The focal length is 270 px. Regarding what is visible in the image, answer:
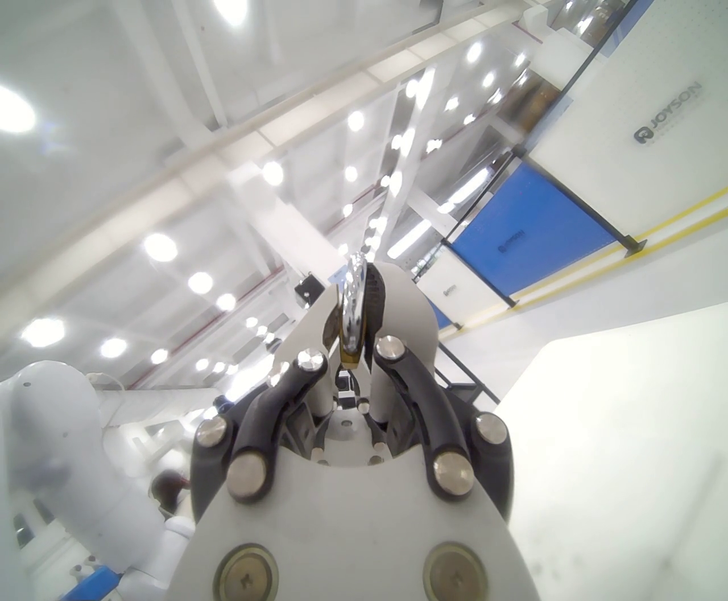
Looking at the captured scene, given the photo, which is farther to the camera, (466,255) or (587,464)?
(466,255)

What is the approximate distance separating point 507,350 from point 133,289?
4.661m

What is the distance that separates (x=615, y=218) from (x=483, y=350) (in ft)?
5.754

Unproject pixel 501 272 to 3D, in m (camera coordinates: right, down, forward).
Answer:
(1.685, -0.229, 3.161)

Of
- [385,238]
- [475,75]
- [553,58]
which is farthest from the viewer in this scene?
[385,238]

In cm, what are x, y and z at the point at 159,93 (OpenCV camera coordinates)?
(-192.3, -193.9, 251.5)

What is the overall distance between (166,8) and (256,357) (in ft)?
19.952

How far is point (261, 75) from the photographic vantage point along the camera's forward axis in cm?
307.2

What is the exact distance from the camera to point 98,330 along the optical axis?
3684mm

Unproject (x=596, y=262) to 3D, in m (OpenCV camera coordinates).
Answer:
(2.079, -0.257, 2.276)

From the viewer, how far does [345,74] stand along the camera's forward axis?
11.699 ft

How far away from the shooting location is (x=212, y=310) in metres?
5.194

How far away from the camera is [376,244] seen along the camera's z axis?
6.573 meters

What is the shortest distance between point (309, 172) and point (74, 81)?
9.263ft

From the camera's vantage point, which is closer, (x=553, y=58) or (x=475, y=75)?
(x=553, y=58)

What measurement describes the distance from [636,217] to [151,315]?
580.3 centimetres

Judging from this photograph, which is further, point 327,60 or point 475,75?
point 475,75

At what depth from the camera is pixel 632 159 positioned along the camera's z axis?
1598 millimetres

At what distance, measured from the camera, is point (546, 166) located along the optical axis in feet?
6.777

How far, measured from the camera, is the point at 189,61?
251.9 centimetres

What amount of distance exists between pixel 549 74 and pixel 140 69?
574.3cm

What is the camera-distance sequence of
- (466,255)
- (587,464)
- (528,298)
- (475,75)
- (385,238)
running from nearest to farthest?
(587,464)
(528,298)
(466,255)
(475,75)
(385,238)

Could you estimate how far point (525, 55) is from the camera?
14.999 ft
